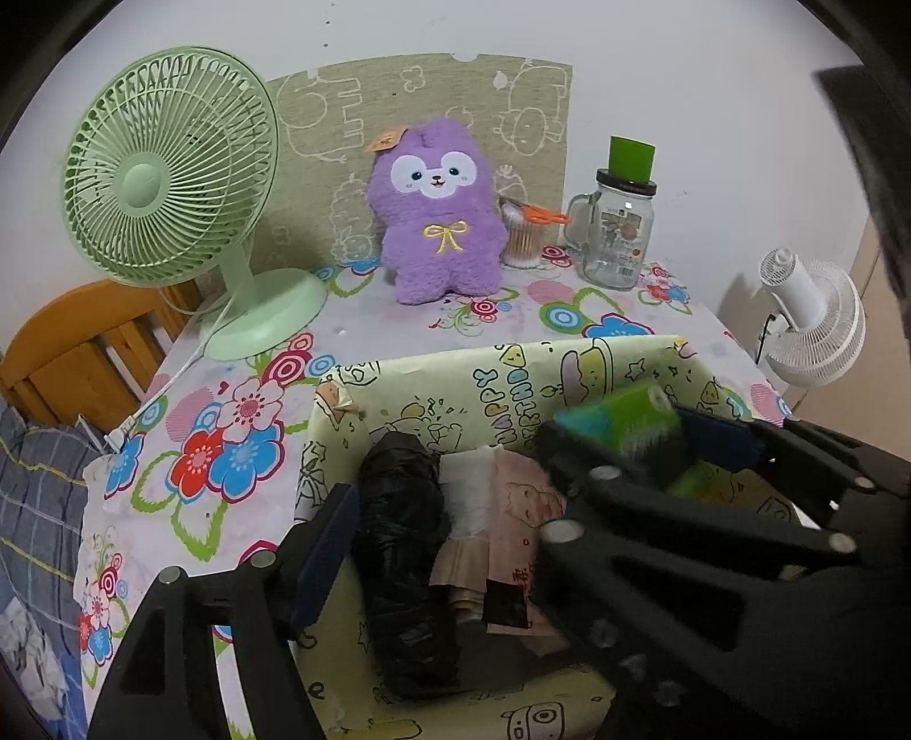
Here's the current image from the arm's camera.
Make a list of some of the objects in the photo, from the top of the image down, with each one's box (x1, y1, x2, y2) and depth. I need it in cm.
purple plush toy: [367, 118, 507, 305], 31.0 cm
glass mason jar: [564, 168, 656, 290], 33.5 cm
cotton swab container: [500, 199, 546, 269], 40.3 cm
black plastic bag roll: [352, 431, 459, 698], 13.7 cm

